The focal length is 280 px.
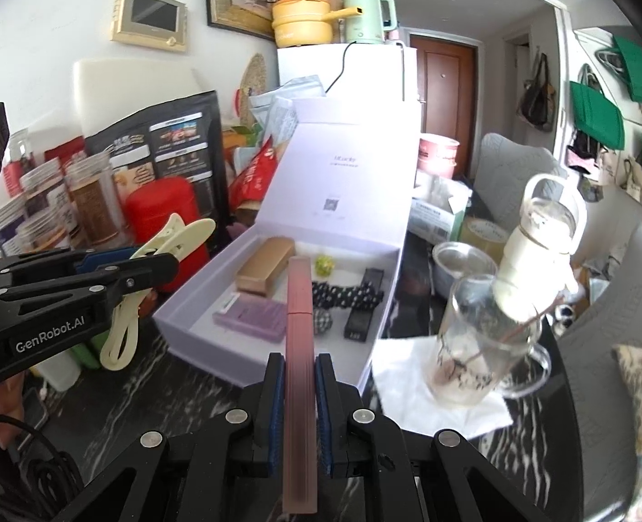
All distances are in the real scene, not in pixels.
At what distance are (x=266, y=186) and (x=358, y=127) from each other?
190 mm

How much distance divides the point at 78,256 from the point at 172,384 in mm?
186

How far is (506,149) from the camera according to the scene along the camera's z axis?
0.653m

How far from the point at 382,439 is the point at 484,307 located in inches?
8.02

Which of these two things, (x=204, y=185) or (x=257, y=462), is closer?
(x=257, y=462)

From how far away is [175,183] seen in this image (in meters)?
0.332

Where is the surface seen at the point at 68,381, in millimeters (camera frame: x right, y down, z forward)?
(-313, 143, 216)

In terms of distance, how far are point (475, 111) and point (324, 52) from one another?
3.078 meters

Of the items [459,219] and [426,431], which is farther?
[459,219]

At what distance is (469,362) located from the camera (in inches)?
7.19

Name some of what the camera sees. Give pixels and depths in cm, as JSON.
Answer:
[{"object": "long pink tube", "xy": [300, 355], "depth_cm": 11.9}]

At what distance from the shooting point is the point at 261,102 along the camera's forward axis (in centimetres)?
60.5

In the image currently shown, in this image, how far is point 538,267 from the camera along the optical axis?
26.2 centimetres

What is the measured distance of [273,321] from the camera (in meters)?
0.304

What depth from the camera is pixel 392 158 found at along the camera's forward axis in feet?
1.349

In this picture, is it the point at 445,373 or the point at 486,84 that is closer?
the point at 445,373

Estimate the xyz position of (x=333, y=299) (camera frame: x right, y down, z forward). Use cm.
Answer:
(1.4, 4.2, 30.9)

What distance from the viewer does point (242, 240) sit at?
15.62 inches
